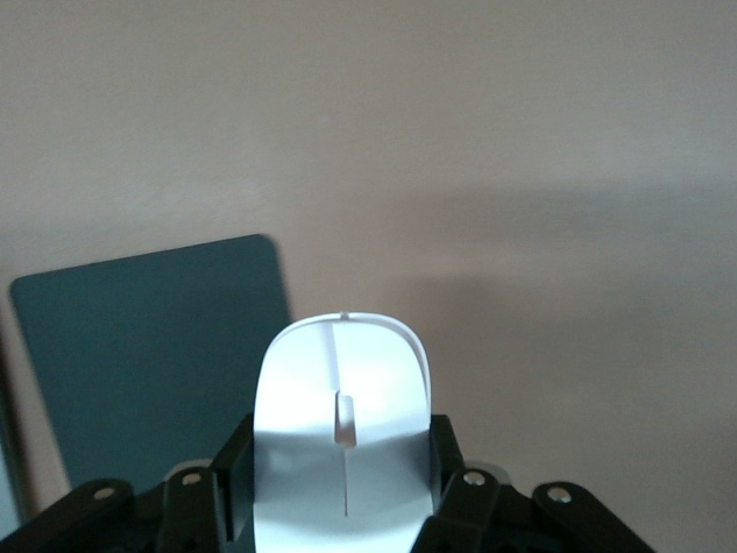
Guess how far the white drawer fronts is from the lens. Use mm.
I don't see the white drawer fronts anywhere in the frame.
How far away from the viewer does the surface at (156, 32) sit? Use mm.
About 243 mm
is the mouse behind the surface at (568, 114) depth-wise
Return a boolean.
False
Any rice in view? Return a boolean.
False
